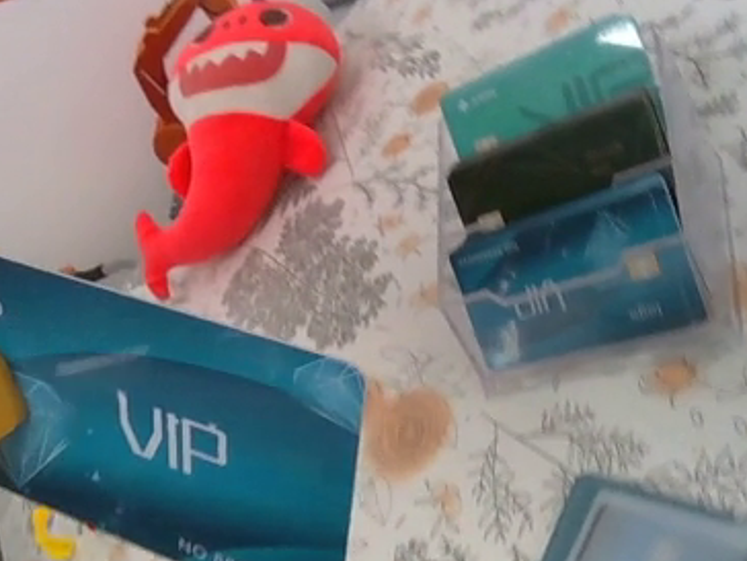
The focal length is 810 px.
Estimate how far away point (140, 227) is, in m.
0.59
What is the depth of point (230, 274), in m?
0.57
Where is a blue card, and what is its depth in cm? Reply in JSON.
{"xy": [198, 438], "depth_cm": 12.9}
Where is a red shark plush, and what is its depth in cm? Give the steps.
Position in the image: (253, 83)
Endpoints: (216, 255), (277, 3)
Span in pixels = sqrt((277 - 216)^2 + (255 - 3)^2) = 259 px
Actual span: about 18.2 cm
Depth = focal length * actual span / span in pixels = 810 * 18.2 / 259 = 56.9 cm
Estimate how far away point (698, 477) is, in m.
0.28
